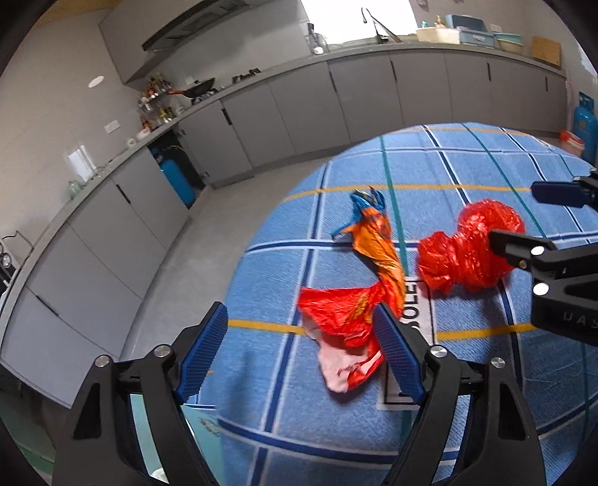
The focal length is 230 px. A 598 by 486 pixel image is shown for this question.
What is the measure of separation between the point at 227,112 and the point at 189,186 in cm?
71.0

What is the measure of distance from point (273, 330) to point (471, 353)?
0.135m

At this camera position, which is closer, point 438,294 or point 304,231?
point 438,294

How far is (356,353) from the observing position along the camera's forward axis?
0.113m

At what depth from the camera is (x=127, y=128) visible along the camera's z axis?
1502 mm

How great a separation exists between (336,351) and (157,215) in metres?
1.564

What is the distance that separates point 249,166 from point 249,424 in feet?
6.248

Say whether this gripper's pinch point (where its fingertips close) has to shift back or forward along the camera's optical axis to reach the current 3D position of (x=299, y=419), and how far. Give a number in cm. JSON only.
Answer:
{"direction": "back", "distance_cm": 2.5}

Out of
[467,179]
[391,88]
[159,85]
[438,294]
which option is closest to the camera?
[438,294]

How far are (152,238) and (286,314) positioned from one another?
56.76 inches

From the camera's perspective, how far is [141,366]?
5.8 cm

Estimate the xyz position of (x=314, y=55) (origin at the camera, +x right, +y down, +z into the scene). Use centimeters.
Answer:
(12.6, -164.9, 149.2)

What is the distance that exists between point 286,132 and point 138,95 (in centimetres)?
172.3

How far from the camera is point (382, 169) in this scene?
25.1 centimetres

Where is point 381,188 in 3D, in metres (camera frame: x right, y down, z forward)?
(0.087, -0.061, 0.230)

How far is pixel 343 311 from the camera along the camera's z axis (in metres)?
0.125

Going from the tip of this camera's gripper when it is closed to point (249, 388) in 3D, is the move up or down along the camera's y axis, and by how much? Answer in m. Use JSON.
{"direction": "down", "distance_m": 0.058}

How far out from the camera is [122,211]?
3.389 ft

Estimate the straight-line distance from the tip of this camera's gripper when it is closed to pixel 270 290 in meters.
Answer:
0.055

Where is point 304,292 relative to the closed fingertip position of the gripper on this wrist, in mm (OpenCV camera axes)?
(3, -3, 21)

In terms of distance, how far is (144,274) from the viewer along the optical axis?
1.165 meters

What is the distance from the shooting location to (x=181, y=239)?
5.152 ft

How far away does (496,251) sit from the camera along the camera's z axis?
0.100 meters

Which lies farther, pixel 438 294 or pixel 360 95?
pixel 360 95

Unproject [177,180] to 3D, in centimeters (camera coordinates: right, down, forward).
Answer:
(-99.6, -53.5, 164.0)

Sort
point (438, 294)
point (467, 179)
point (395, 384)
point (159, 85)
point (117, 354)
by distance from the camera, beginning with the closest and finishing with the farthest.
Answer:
point (395, 384) < point (438, 294) < point (467, 179) < point (117, 354) < point (159, 85)

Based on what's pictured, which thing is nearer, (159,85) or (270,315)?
(270,315)
